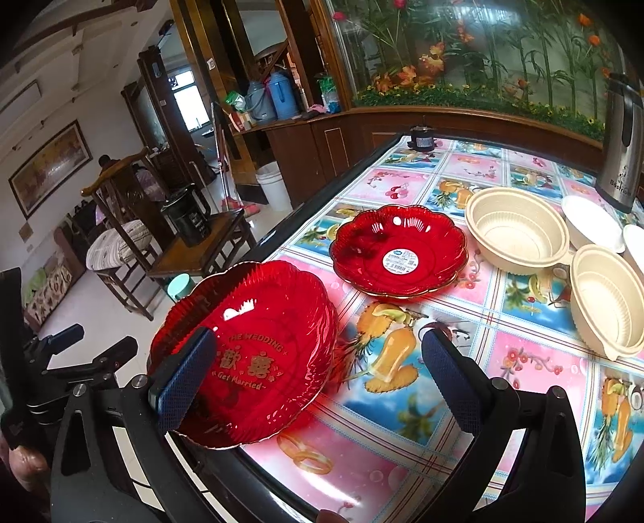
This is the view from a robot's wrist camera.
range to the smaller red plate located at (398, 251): 0.300 m
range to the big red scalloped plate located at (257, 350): 0.242 m
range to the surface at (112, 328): 1.462 m
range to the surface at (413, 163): 0.481 m
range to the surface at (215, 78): 1.494 m
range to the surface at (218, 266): 1.007 m
